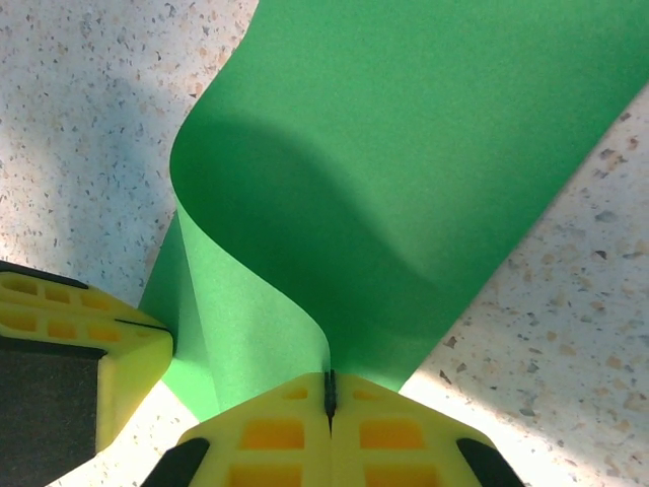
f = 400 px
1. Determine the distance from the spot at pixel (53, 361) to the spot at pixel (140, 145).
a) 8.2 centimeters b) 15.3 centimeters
a
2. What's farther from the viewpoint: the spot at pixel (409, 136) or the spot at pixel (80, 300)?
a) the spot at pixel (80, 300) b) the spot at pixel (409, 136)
a
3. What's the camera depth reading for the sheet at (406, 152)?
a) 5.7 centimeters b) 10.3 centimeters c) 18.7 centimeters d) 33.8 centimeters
b
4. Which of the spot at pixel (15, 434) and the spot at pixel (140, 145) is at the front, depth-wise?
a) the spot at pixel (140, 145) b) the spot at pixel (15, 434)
b
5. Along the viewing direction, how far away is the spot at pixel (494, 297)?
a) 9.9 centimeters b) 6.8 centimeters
a
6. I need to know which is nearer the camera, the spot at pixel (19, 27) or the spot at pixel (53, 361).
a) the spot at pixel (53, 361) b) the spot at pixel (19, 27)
a
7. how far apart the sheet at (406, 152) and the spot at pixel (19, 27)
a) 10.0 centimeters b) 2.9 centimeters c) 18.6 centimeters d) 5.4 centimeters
c
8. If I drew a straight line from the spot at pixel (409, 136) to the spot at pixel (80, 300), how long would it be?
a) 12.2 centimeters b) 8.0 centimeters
a
